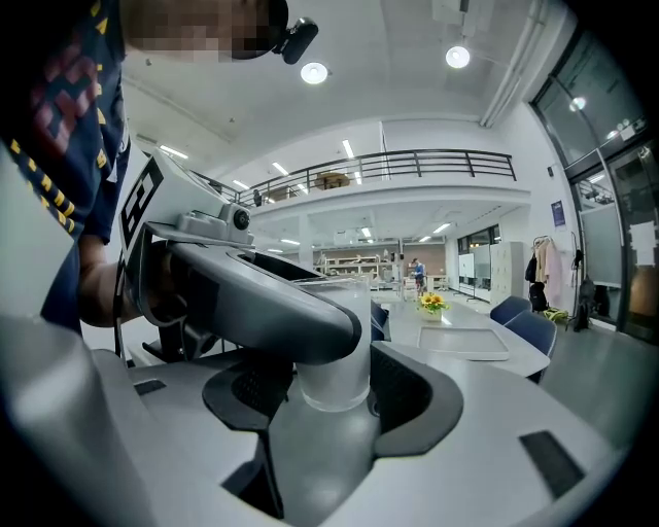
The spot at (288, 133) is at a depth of 3.68 m.
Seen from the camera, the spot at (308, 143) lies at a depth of 4.74 m.
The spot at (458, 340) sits 0.55 m from the camera.
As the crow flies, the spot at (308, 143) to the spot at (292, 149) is 0.68 m.
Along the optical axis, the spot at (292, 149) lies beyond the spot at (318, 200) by 1.68 m.
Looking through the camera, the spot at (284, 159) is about 5.45 m away.
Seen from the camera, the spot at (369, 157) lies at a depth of 3.17 m.
